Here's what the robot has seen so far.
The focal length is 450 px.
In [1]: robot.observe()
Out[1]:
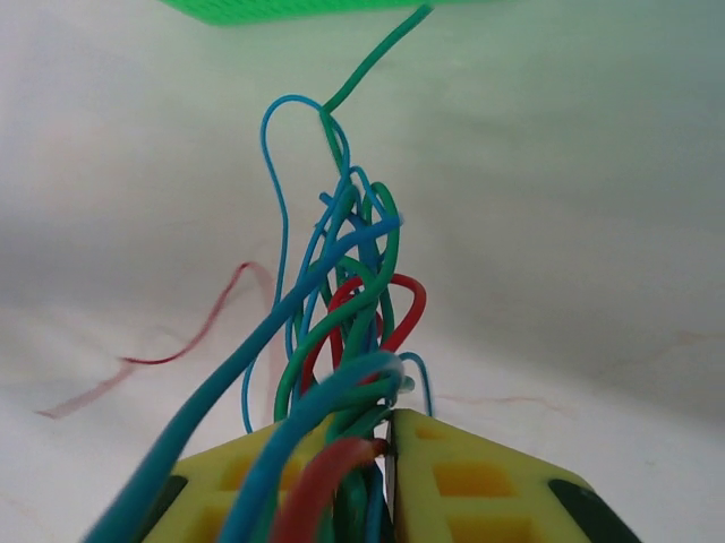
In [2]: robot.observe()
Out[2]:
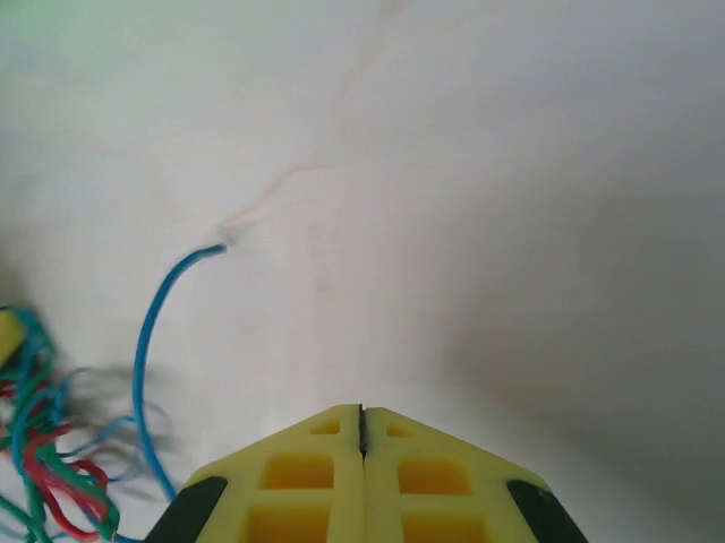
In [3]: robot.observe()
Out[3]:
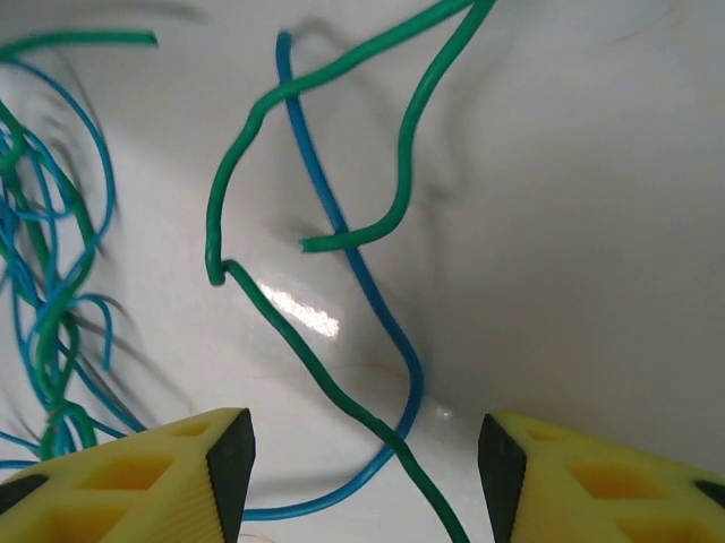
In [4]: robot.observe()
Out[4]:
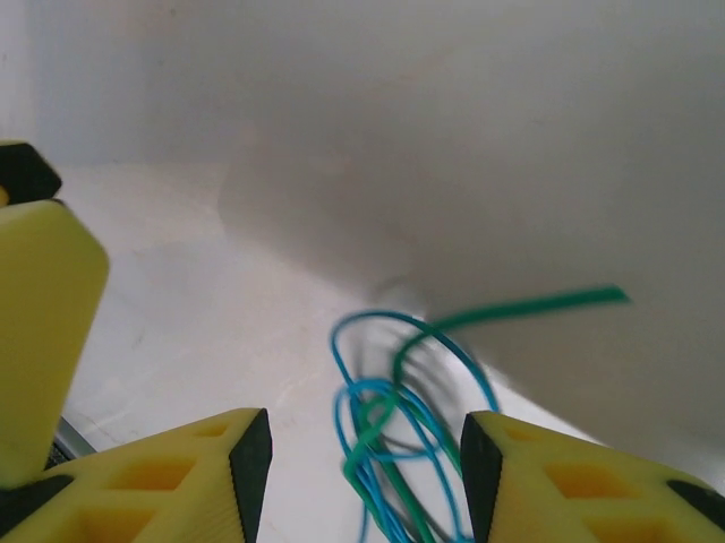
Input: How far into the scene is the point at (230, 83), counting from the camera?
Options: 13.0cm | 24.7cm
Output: 13.0cm
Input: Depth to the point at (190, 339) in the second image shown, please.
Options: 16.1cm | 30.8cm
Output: 16.1cm
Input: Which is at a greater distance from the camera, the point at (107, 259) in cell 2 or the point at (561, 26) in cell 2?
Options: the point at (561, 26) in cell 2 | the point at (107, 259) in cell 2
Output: the point at (107, 259) in cell 2
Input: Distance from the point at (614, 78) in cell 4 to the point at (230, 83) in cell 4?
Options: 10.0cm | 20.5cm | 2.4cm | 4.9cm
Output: 10.0cm
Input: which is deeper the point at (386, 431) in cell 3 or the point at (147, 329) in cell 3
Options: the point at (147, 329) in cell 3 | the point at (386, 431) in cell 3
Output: the point at (147, 329) in cell 3
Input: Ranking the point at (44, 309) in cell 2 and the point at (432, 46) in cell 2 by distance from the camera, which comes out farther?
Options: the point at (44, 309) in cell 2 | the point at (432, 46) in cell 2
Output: the point at (44, 309) in cell 2
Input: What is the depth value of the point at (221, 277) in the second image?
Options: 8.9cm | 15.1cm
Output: 15.1cm
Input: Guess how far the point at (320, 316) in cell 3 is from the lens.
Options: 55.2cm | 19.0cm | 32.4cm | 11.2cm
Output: 11.2cm
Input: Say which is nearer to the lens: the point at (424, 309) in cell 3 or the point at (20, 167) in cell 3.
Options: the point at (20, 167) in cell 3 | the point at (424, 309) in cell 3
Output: the point at (424, 309) in cell 3
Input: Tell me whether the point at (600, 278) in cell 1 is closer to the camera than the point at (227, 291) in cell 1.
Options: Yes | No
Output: Yes
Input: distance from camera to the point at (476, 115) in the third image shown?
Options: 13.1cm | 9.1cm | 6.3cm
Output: 9.1cm
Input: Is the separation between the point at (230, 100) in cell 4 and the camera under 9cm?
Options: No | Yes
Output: No
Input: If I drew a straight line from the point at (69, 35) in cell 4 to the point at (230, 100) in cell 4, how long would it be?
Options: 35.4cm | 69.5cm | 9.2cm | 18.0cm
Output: 9.2cm
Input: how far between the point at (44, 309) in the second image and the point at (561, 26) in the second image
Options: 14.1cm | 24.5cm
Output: 24.5cm
